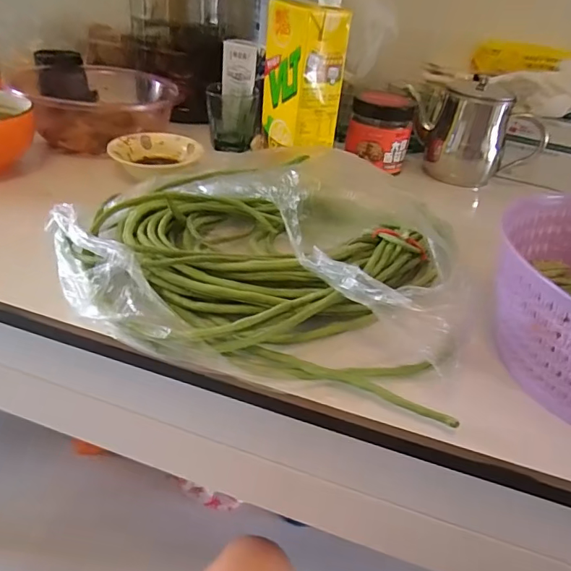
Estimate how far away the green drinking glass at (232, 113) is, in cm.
70.0
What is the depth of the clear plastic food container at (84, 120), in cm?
67.4
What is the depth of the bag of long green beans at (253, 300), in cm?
40.3
